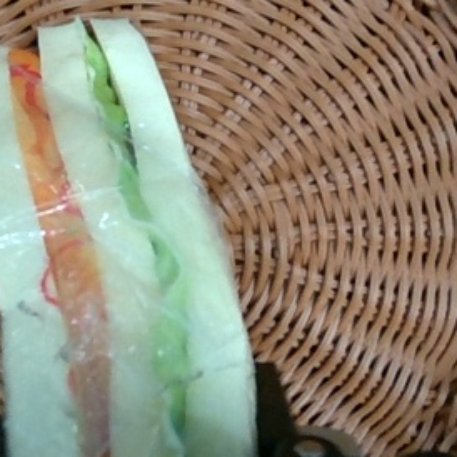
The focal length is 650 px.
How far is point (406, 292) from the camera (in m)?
0.204
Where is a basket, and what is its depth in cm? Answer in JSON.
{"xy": [411, 19], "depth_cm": 20.0}
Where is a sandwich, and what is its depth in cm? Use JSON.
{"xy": [125, 346], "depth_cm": 12.1}
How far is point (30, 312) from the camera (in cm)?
12.3
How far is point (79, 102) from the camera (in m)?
0.148
